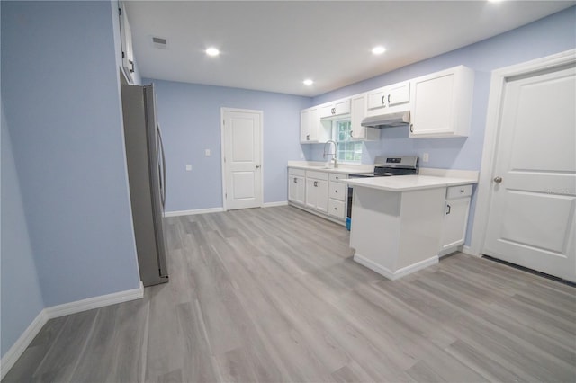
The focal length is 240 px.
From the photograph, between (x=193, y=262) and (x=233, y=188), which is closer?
(x=193, y=262)

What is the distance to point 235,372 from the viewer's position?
1.30m

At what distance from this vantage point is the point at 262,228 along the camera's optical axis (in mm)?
3787

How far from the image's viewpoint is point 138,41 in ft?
9.05

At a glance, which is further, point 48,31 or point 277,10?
point 277,10

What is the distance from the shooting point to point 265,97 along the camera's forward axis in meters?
5.02

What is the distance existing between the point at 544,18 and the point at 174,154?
5.04 metres

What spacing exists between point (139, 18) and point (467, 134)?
3.68 metres

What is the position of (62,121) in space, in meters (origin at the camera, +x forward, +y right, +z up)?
(1.60, -1.52, 0.47)

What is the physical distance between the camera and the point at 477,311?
1825 millimetres

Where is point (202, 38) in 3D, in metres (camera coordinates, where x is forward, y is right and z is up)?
(2.66, -0.95, 1.72)

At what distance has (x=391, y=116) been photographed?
10.4 feet

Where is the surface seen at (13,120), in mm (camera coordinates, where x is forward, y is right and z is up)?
(1492, -1723, 444)

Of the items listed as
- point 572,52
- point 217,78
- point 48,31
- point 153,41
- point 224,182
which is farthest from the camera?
point 224,182

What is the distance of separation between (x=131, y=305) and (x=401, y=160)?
3548mm

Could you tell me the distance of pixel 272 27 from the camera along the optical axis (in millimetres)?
2420

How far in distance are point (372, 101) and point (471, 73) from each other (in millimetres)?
1205

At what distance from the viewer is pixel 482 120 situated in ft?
8.69

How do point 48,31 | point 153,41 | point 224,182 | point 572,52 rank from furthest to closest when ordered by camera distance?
point 224,182 → point 153,41 → point 572,52 → point 48,31

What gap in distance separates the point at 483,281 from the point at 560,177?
1.21 meters

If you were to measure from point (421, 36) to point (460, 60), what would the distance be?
26.6 inches

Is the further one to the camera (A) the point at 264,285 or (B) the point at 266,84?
(B) the point at 266,84

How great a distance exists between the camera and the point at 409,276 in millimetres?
2332
